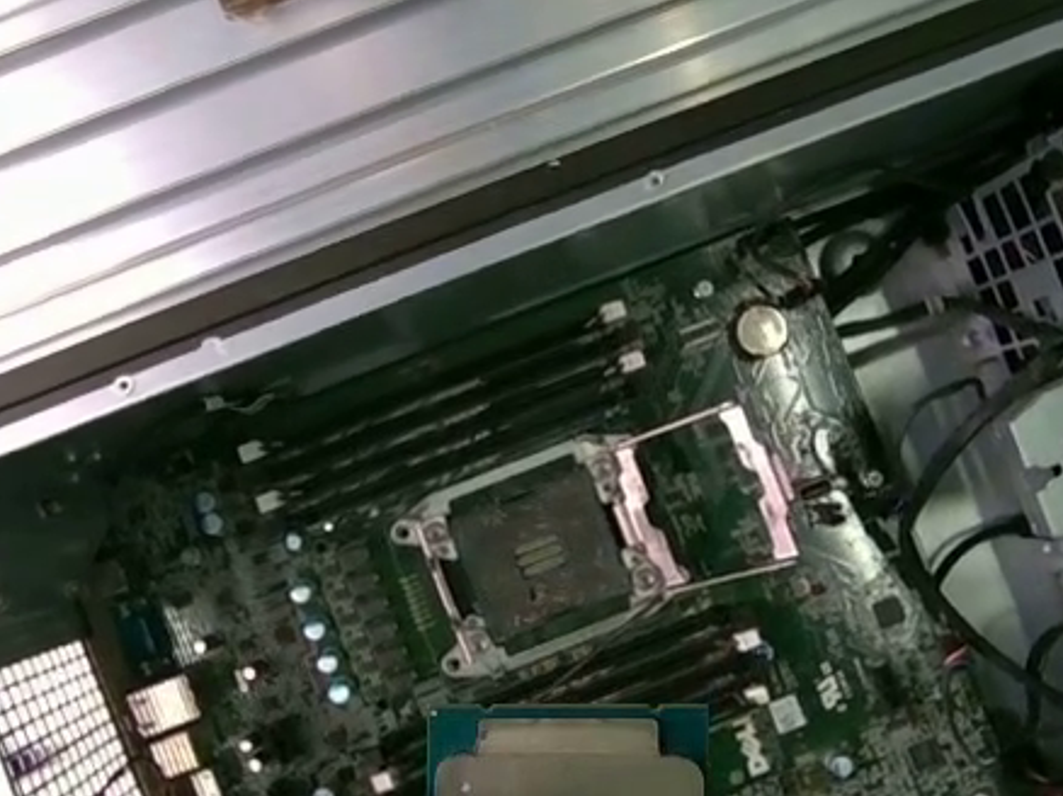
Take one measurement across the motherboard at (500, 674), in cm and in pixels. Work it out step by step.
Real size ≈ 29.2 cm
Edge pixels: (154, 759), (897, 578)
Apparent size = √((897 − 154)² + (759 − 578)²) = 765 px
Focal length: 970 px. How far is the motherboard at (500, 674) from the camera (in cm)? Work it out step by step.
Distance from the camera = focal length × real size / apparent size = 970 × 29.2 / 765 = 37.0 cm
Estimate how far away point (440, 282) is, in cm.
23.2
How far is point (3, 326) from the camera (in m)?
0.40
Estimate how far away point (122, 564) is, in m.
0.38
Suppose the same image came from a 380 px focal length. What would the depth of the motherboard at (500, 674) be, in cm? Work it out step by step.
Distance from the camera = focal length × real size / apparent size = 380 × 29.2 / 765 = 14.5 cm
